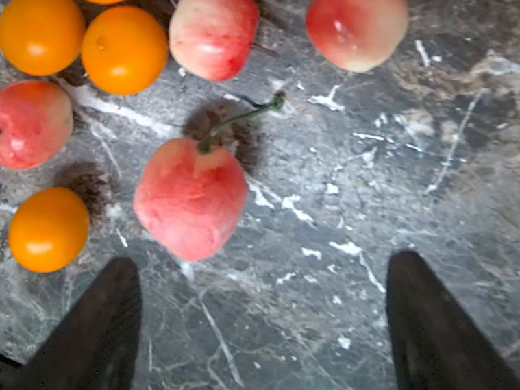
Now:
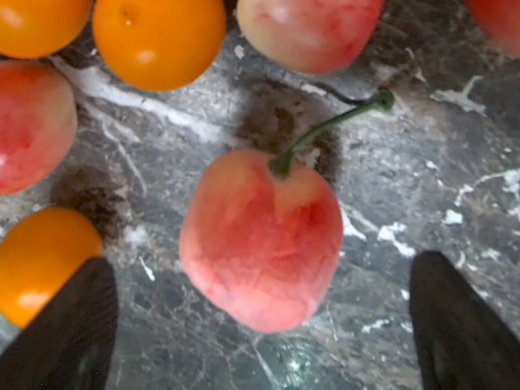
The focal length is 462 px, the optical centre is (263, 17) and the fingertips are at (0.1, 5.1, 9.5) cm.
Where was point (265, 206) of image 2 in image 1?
[187, 168]
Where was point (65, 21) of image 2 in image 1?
[66, 51]
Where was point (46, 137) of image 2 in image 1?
[50, 128]
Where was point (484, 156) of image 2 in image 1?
[347, 142]
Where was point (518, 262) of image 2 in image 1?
[380, 223]
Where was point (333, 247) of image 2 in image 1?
[233, 197]
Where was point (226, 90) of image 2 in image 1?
[174, 99]
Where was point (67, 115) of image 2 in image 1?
[66, 117]
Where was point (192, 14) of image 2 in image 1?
[145, 44]
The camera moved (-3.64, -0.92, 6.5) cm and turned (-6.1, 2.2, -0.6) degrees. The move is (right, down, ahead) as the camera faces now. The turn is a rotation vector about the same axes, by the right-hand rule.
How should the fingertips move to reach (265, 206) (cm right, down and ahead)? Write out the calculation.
Same point in image 1: (187, 168)
Lens distortion: small
Corrected for the turn = (187, 168) rotated by (6.1, -2.2, 0.6) degrees = (170, 115)
Disparity in x = 170 - 265 = -95 px
Pixels from centre = 170 - 263 = -93 px
Depth = (focal length * move right - pixels from centre * move ahead) / disparity = (462 * (-3.64) - (-93) * 6.5) / (-95) = (-1681.68 - (-604.5)) / (-95) = -1077.18 / (-95) = 11.3 cm
Right of the camera ≈ 0.0 cm
Down from the camera ≈ 4.3 cm
From the fingertips = (right, down, depth) - fingertips = (0.0, 4.3, 11.3) - (0.1, 5.1, 9.5) = (-0.1, -0.8, 1.8) cm
If I closed now, would that point be between the fingertips? no
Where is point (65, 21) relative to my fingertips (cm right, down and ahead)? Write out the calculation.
Same point in image 1: (66, 51)
Lens distortion: small, but non-square pixels can throw off triangulation
Depth ≈ 11.9 cm
Right of the camera = (x - centre x) * depth / focal length = (65 - 263) * 11.9 / 462 = -5.1 cm
Down from the camera = (y - centre y) * depth / focal length = (21 - 17) * 11.9 / 462 = 0.1 cm
From the fingertips = (right, down, depth) - fingertips = (-5.1, 0.1, 11.9) - (0.1, 5.1, 9.5) = (-5.2, -5.0, 2.4) cm
If I closed now, would that point be between the fingertips? no
